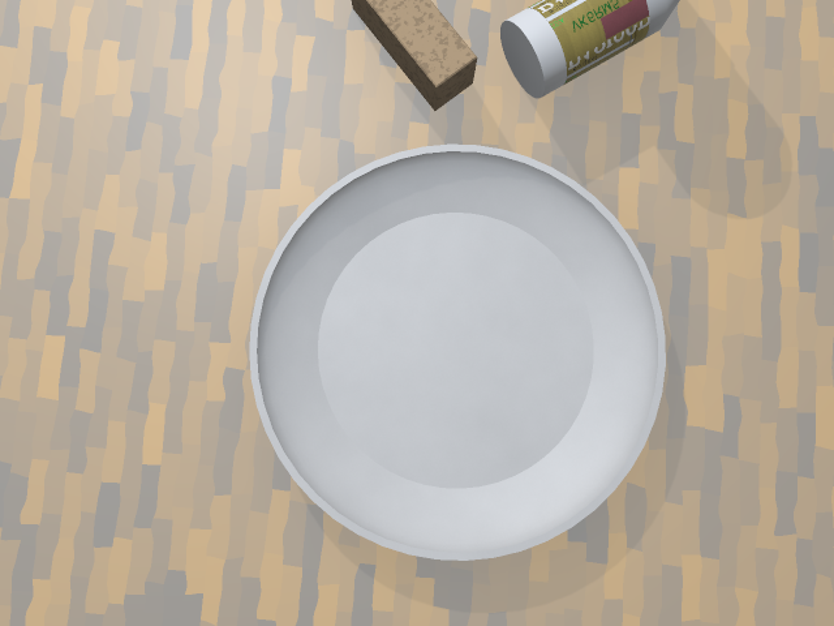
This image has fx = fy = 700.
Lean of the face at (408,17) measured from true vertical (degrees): 90
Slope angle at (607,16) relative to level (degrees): 24
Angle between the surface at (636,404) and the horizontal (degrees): 35
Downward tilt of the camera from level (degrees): 83
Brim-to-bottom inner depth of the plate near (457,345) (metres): 0.02
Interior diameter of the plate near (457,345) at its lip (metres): 0.23
